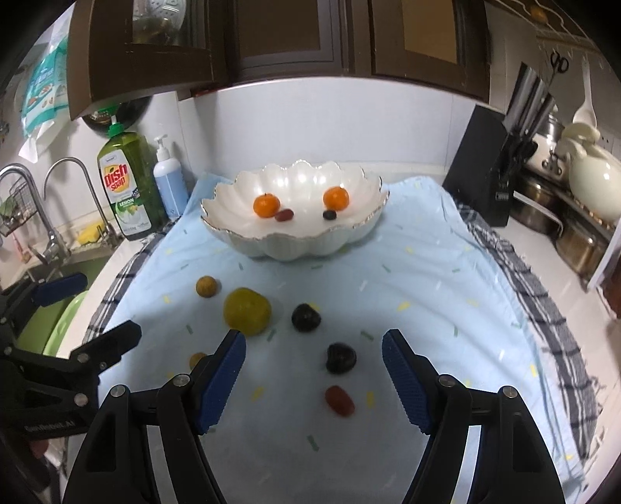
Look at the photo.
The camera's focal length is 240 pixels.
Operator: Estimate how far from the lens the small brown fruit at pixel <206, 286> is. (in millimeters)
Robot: Approximately 265mm
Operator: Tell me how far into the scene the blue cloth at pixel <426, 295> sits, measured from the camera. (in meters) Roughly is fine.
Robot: Approximately 0.26m
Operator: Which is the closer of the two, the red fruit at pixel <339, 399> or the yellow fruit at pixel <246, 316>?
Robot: The red fruit
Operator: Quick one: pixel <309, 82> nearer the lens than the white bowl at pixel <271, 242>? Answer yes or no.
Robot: No
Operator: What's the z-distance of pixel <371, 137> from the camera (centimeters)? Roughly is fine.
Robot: Approximately 44cm
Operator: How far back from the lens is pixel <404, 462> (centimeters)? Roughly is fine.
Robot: Approximately 13cm
